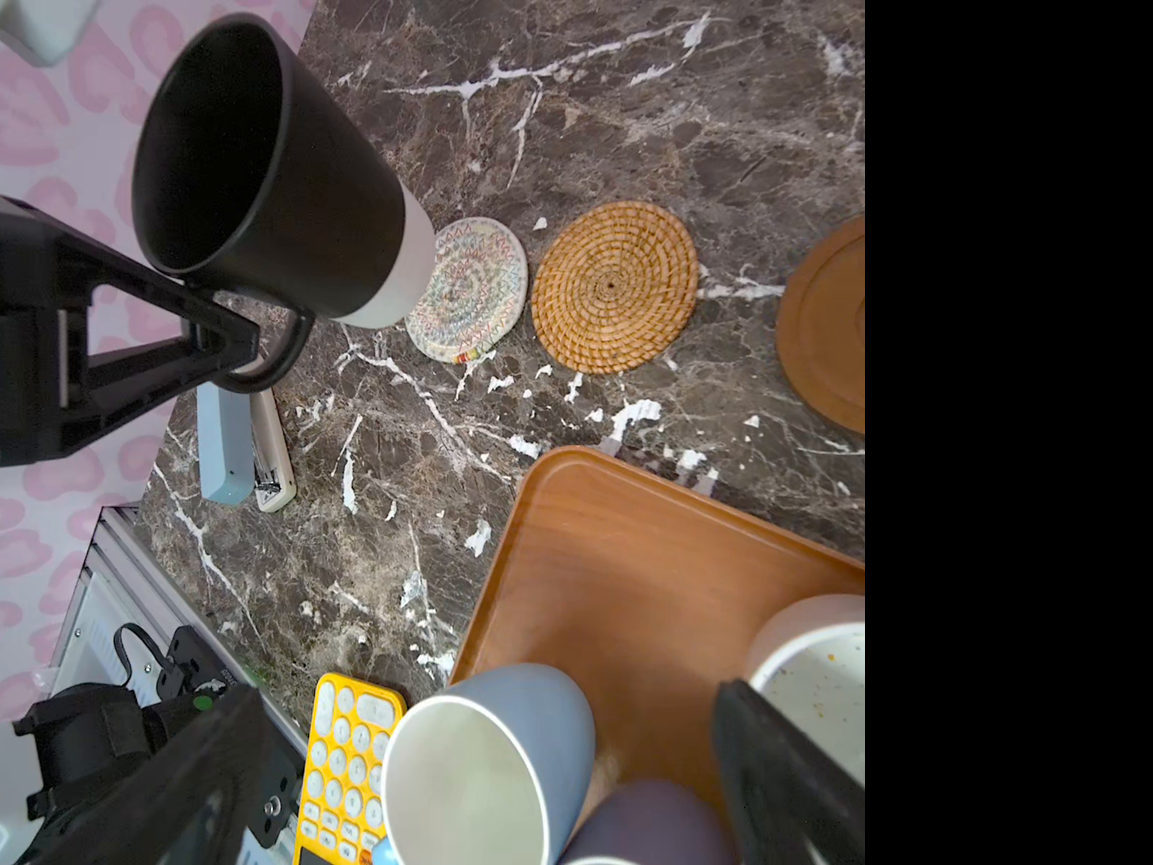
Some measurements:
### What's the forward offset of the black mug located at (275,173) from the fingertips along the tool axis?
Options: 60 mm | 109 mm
109 mm

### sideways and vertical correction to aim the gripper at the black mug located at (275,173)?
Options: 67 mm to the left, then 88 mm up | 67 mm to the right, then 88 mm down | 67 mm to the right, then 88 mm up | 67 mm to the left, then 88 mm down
67 mm to the left, then 88 mm up

